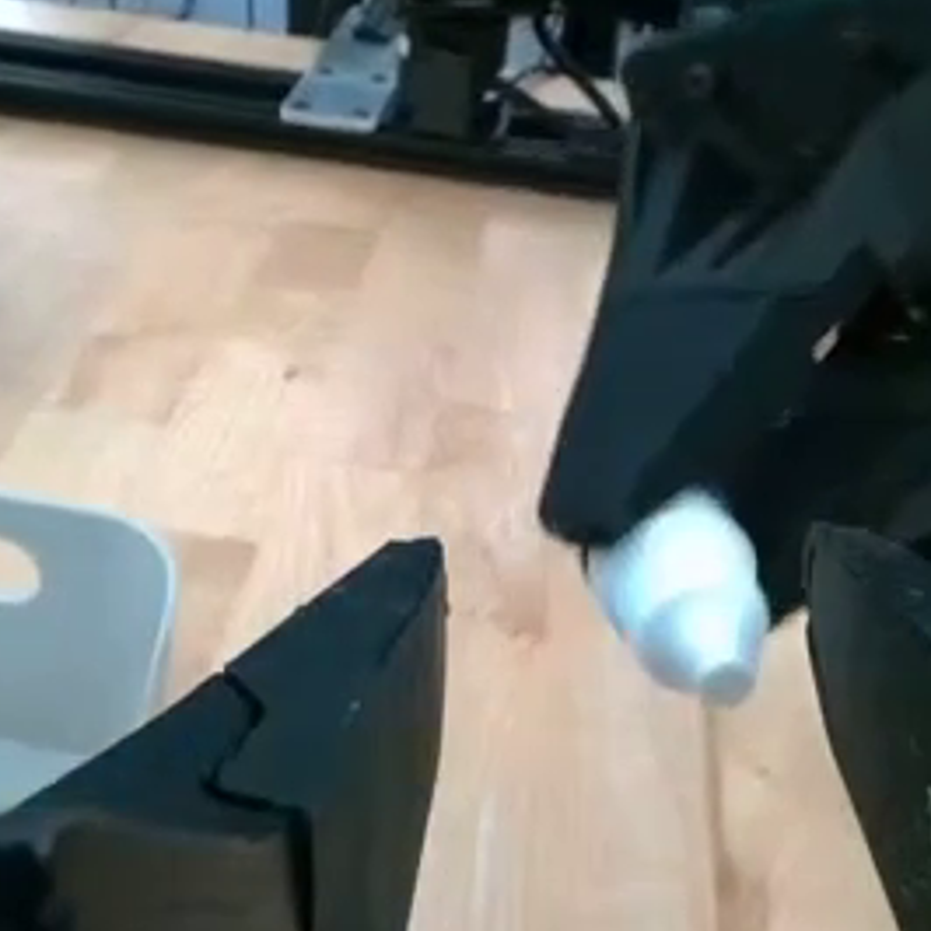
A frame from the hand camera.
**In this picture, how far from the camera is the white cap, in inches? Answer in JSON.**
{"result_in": 4.9}

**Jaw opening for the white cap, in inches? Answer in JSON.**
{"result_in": 0.7}

